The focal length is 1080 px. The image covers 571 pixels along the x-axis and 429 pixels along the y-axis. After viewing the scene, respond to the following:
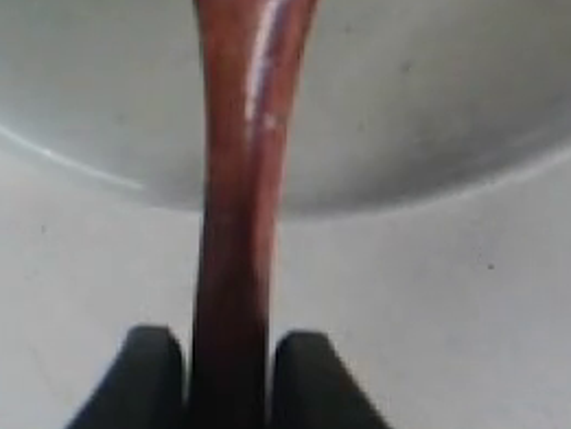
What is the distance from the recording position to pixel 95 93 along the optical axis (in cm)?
14.2

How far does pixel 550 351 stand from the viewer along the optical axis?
0.209 metres

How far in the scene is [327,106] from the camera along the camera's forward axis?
14.4cm

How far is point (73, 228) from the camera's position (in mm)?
207

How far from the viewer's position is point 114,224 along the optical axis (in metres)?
0.206

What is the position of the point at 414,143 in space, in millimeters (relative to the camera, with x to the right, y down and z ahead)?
(16, -9, 136)

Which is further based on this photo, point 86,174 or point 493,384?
point 493,384

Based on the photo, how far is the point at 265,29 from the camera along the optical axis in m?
0.111

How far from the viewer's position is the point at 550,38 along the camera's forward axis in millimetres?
134

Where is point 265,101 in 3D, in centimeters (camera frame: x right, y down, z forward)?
(-0.2, -1.2, 11.3)

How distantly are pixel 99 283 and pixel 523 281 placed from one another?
0.081 metres

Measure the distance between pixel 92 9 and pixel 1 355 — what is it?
0.329ft

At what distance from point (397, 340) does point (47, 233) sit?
7.1 centimetres

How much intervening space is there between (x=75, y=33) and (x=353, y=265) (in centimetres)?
7.9

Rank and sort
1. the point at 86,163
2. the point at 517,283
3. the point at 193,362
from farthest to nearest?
1. the point at 517,283
2. the point at 86,163
3. the point at 193,362

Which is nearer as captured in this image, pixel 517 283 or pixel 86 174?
pixel 86 174

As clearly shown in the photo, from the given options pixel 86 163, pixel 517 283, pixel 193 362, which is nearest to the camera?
pixel 193 362

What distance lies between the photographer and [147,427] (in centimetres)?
9.3

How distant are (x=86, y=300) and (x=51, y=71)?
8.3cm

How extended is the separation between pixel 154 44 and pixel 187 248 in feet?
0.208

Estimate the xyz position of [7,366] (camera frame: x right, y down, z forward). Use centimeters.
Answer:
(-5.9, 3.2, 22.7)

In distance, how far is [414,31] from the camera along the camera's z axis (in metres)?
0.148
